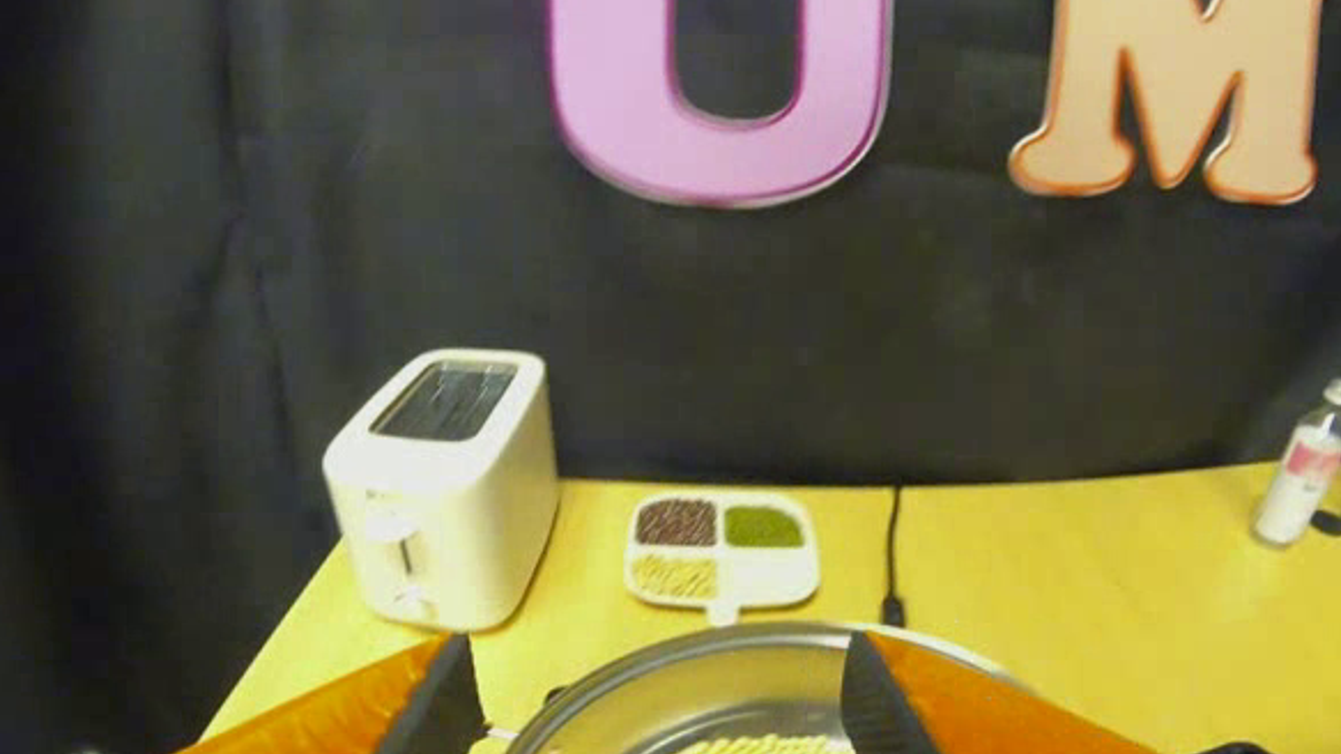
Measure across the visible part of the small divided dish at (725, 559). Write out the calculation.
Physical span ≈ 15.2 cm
Edges: (626, 554), (817, 560)
Apparent span = √((817 - 626)² + (560 - 554)²) = 191 px
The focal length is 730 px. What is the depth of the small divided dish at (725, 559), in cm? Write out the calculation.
Distance = focal length · physical span / apparent span = 730 · 15.2 / 191 = 58.1 cm
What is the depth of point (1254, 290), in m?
0.528
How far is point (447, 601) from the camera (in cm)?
46.2
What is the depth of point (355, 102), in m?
0.561
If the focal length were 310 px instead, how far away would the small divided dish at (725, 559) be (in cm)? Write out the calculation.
Distance = focal length · physical span / apparent span = 310 · 15.2 / 191 = 24.7 cm
